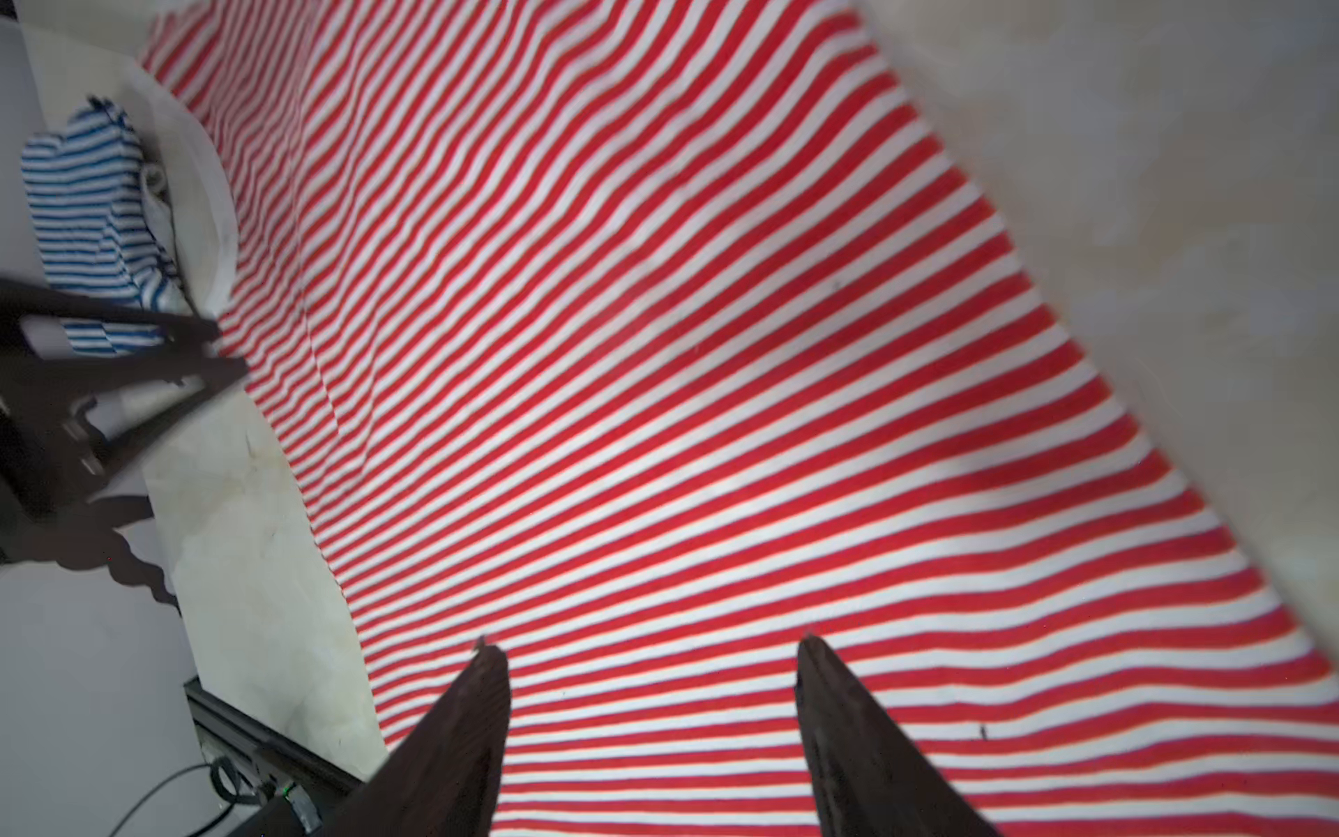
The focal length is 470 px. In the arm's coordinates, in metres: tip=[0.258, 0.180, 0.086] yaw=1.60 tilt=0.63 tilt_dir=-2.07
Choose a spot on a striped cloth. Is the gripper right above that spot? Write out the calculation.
Striped cloth: pixel (676, 390)
Spot straight below the gripper: (766, 527)
Gap right in the image ≈ -0.033 m
Gap up in the image ≈ 0.041 m
Image right, in the arm's axes = (cos(yaw), sin(yaw)) = (cos(1.60), sin(1.60)) = (-0.029, 1.000)
Image up, in the arm's axes = (-sin(yaw), cos(yaw)) = (-1.000, -0.029)
Move = gap right × image right + gap up × image up = -0.033 × (-0.029, 1.000) + 0.041 × (-1.000, -0.029) = (-0.040, -0.034) m
New position = tip + move = (0.258, 0.180) + (-0.040, -0.034) = (0.218, 0.146) m
Length of the move = √((-0.040)² + (-0.034)²) = 0.052 m
Lined up (within 0.02 m)? 0.052 ≥ 0.02, so no
